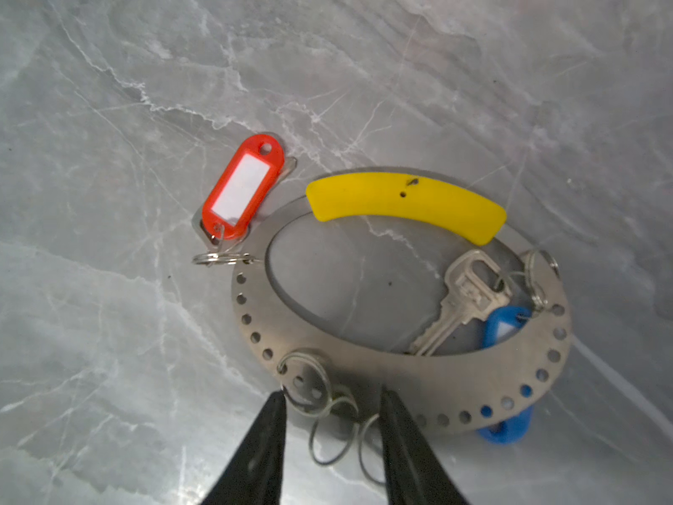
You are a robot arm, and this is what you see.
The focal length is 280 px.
Estimate how far the blue-tagged key at pixel (454, 306) lies from the red-tagged key at pixel (243, 192) in the physical scene.
Answer: 10.1cm
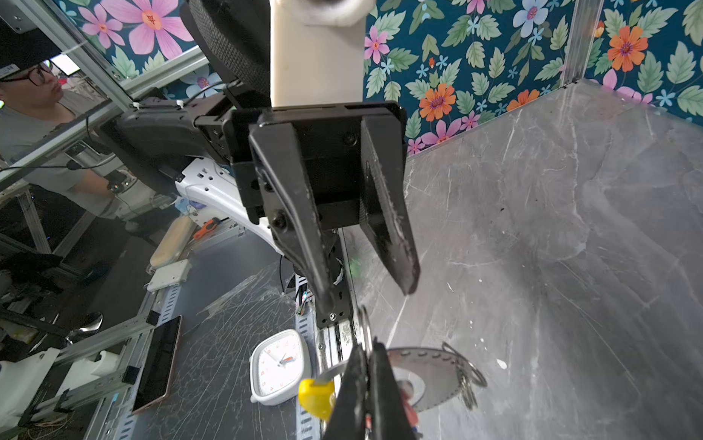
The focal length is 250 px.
Estimate how far point (657, 341) lies from point (432, 72) in the physical scene.
Answer: 61.6cm
